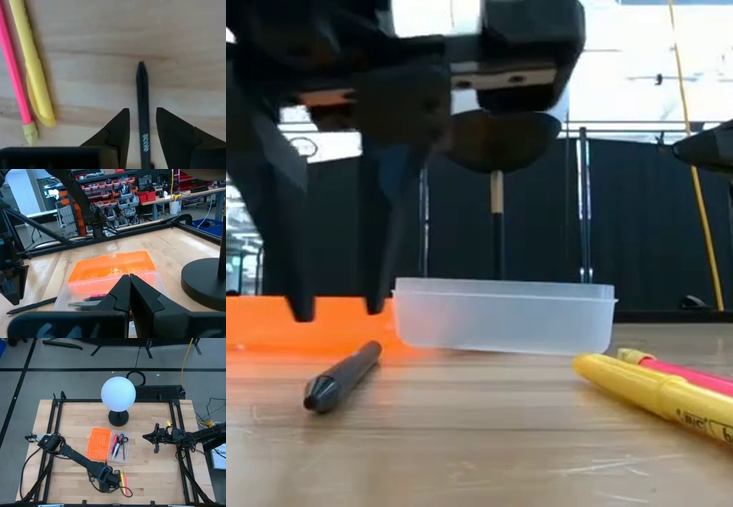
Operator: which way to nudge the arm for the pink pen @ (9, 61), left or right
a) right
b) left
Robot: b) left
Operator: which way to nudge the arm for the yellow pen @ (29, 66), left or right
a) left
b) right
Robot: a) left
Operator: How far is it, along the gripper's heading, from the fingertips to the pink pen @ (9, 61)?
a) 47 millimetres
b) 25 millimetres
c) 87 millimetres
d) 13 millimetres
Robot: a) 47 millimetres
